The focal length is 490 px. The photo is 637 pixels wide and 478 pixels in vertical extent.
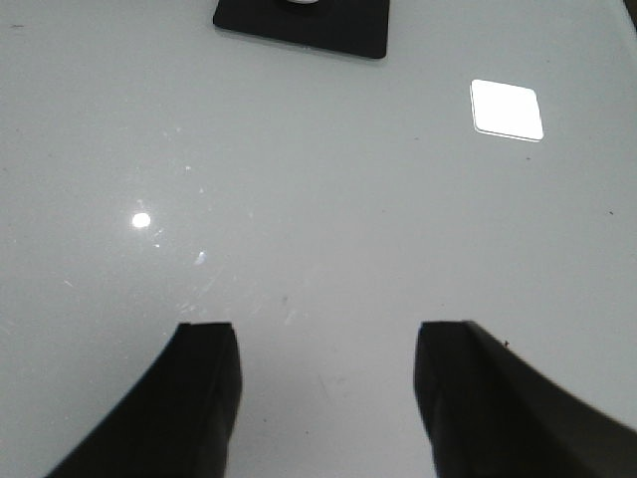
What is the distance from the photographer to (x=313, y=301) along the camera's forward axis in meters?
0.33

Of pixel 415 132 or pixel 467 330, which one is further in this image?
pixel 415 132

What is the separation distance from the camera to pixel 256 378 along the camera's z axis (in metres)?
0.29

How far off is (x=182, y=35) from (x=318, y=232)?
0.759 ft

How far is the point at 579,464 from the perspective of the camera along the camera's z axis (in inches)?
2.59

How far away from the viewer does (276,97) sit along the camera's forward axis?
41.9 centimetres

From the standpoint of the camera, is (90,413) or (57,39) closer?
(90,413)

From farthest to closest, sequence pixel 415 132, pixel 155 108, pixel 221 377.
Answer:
pixel 415 132
pixel 155 108
pixel 221 377

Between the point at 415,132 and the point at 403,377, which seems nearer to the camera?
the point at 403,377

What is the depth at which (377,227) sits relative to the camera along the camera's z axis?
14.32 inches

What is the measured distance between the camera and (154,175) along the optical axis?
0.36 m

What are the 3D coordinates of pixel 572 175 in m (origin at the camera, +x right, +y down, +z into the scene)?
(0.219, -0.044, 0.420)

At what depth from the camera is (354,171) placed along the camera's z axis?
1.275 ft

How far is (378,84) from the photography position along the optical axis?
44.6cm

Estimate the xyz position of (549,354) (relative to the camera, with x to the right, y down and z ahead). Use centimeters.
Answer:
(15.6, 8.4, 33.0)

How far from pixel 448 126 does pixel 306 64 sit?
14.0 centimetres

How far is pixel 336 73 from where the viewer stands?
0.45 m

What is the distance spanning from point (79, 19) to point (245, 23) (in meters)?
0.14

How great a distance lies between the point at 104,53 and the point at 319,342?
303 millimetres

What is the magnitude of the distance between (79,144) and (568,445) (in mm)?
373

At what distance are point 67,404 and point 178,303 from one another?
0.08 meters

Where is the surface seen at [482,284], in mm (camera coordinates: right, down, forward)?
(119, 40, 351)

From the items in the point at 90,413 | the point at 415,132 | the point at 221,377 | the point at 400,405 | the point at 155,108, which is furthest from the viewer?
the point at 415,132
